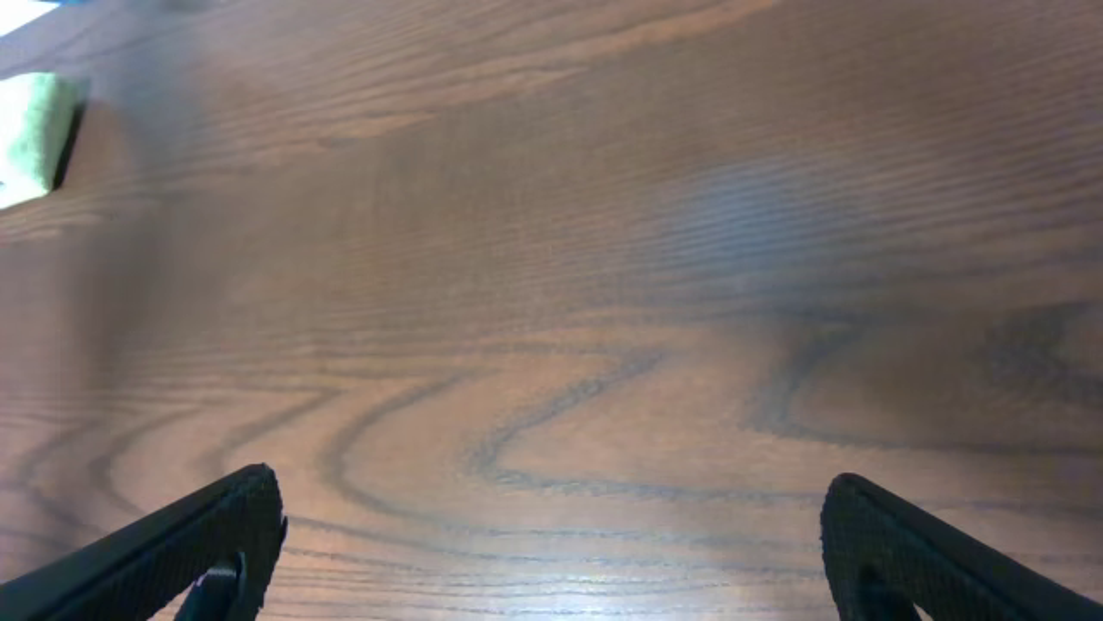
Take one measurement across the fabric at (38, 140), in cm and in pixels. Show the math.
True size ≈ 12.2 cm
Opposite edges: (38, 73), (38, 195)
Apparent size = 195 − 73 = 122 px
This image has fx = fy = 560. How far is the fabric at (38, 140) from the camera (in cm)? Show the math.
Distance from the camera = focal length × true size ÷ apparent size = 560 × 12.2 ÷ 122 = 56.0 cm
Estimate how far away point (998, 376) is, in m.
0.213
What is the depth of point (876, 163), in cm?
25.4
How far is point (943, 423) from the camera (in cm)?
21.5
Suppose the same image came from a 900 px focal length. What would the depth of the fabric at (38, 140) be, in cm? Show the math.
Distance from the camera = focal length × true size ÷ apparent size = 900 × 12.2 ÷ 122 = 90.0 cm
